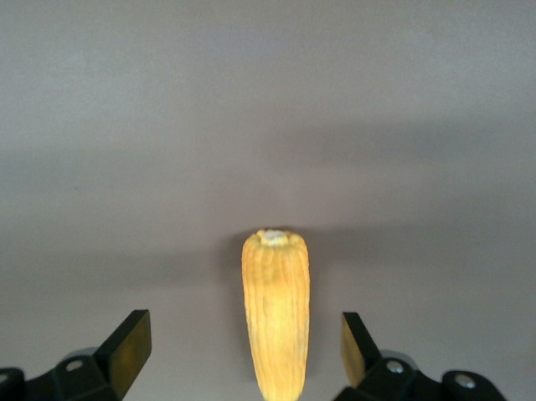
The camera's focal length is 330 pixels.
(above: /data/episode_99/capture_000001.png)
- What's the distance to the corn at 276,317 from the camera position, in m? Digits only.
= 0.237
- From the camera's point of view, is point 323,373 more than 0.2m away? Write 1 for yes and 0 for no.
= 1
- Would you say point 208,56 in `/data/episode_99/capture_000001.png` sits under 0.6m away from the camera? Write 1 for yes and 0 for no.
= 1
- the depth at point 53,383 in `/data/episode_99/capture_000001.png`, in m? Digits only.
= 0.098
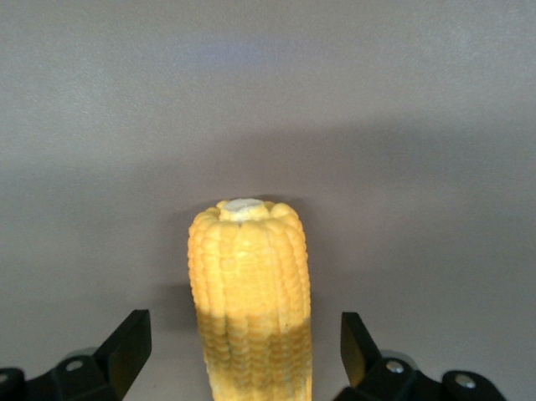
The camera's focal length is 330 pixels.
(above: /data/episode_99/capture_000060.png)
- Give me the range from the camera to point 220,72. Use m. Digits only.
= 0.143
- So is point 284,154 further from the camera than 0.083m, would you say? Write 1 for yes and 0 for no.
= 1
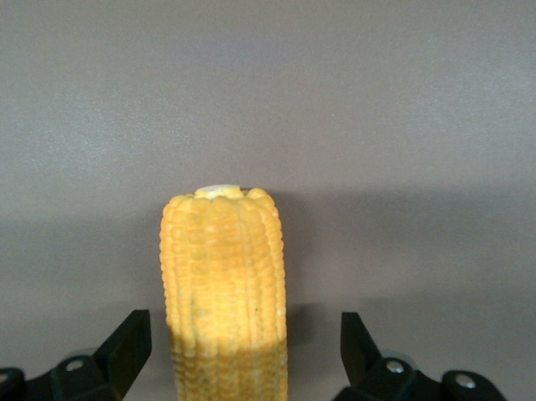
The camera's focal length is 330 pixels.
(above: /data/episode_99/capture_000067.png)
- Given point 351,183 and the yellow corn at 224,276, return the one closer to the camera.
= yellow corn at 224,276
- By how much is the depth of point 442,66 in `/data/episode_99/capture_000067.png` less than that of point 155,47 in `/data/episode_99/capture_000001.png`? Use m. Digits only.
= 0.072
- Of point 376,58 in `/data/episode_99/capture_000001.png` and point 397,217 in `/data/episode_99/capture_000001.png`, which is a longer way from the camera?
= point 397,217 in `/data/episode_99/capture_000001.png`
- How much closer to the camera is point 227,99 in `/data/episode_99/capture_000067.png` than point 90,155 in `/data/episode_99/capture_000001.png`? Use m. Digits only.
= 0.091
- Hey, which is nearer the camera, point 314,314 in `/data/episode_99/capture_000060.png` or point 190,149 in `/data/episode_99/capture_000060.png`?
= point 190,149 in `/data/episode_99/capture_000060.png`
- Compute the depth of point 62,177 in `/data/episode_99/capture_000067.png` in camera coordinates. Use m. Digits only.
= 0.158
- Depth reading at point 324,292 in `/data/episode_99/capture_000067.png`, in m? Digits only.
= 0.163
